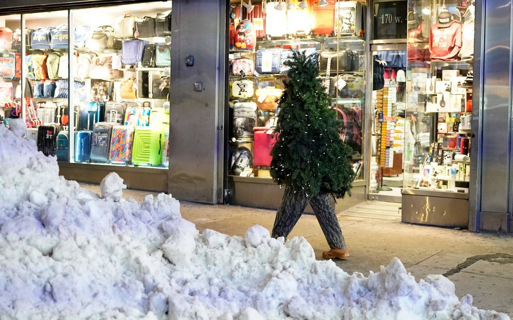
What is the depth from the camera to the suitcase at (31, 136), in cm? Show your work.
Edge pixels: (36, 127), (37, 142)
Actual size parallel to the image plane ≈ 30.6 cm
Size in pixels = √((37 − 36)² + (142 − 127)²) = 15 px
Focal length ≈ 650 px
Distance = focal length × actual size / size in pixels = 650 × 30.6 / 15 = 1326.0 cm
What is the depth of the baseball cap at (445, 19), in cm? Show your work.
Edge pixels: (444, 11), (444, 27)
Actual size parallel to the image plane ≈ 22.2 cm
Size in pixels = 27 − 11 = 16 px
Distance = focal length × actual size / size in pixels = 650 × 22.2 / 16 = 901.9 cm
